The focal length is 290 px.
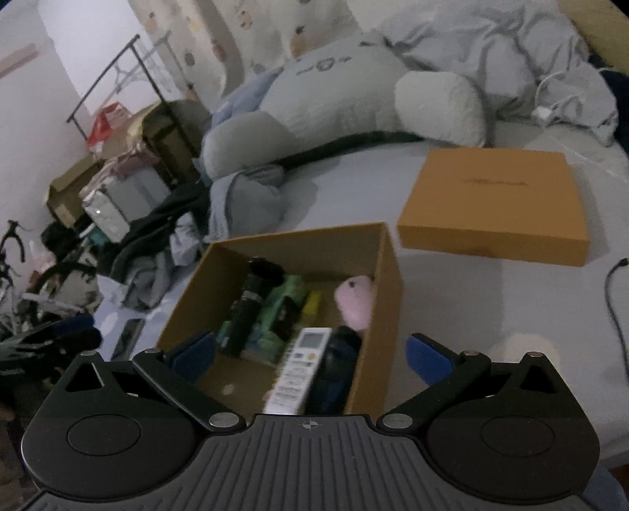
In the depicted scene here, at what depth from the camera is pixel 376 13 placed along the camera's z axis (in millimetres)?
953

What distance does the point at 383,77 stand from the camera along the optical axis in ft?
2.03

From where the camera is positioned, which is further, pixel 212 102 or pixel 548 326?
pixel 212 102

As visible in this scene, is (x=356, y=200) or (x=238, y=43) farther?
(x=238, y=43)

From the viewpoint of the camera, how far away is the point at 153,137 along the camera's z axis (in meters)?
1.40

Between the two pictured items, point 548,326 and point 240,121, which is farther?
point 240,121

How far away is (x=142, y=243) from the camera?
687mm

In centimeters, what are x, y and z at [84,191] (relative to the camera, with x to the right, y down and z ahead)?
(-123.8, -38.7, 123.1)

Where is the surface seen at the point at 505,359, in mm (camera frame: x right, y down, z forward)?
(224, 111, 272)

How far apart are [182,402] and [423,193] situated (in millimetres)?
488

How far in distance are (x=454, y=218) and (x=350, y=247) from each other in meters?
0.16

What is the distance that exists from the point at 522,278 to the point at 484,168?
22.2 cm

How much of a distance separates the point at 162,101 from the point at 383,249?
5.528 feet

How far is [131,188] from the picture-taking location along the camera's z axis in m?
1.25

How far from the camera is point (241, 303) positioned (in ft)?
1.32

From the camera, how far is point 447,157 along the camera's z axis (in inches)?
20.15

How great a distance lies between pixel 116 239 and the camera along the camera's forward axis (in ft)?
4.63

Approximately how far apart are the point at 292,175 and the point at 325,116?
21.2cm

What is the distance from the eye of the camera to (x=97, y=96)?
5.060ft

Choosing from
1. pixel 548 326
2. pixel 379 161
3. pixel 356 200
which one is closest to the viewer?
pixel 548 326

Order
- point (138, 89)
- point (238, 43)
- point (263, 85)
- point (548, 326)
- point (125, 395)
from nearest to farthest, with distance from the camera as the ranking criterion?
point (125, 395) < point (548, 326) < point (263, 85) < point (238, 43) < point (138, 89)

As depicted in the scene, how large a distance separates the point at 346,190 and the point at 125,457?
667 millimetres

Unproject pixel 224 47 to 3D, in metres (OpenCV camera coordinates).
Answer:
(-0.453, -1.127, 1.197)
